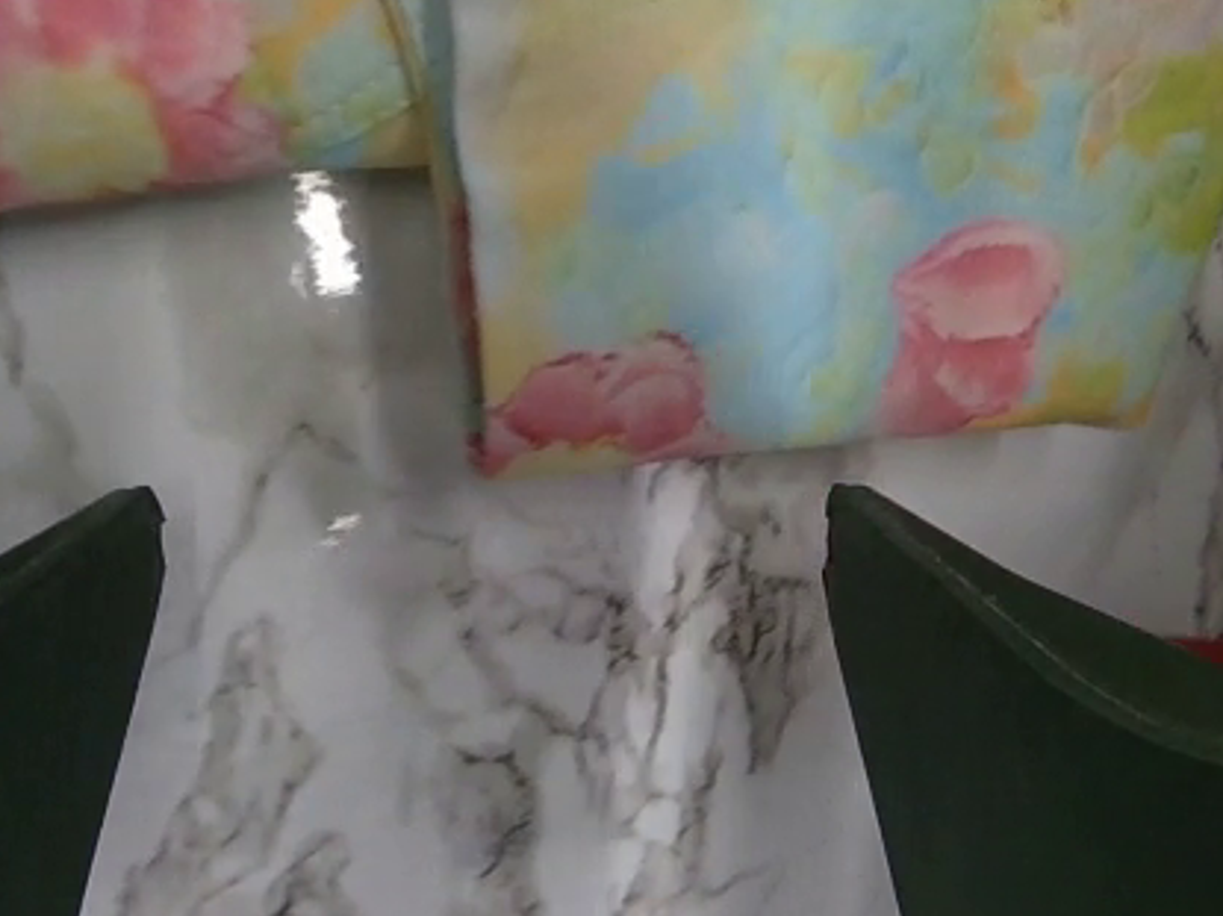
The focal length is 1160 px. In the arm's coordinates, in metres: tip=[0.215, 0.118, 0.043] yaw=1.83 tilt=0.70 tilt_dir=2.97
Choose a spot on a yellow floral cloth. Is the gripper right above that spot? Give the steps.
Yellow floral cloth: at (817, 4)
Where the gripper would land: (424, 441)
Gap right in the image: about 0.036 m
Gap up in the image: about 0.063 m
Image right, in the arm's axes = (cos(yaw), sin(yaw)) = (cos(1.83), sin(1.83)) = (-0.256, 0.967)
Image up, in the arm's axes = (-sin(yaw), cos(yaw)) = (-0.967, -0.256)
Move = gap right * image right + gap up * image up = 0.036 * (-0.256, 0.967) + 0.063 * (-0.967, -0.256) = (-0.070, 0.019) m
Target = tip + move = (0.215, 0.118) + (-0.070, 0.019) = (0.145, 0.137) m
Distance to move = sqrt((-0.070)^2 + 0.019^2) = 0.073 m
Lined up (within 0.02 m)? 0.073 >= 0.02, so no
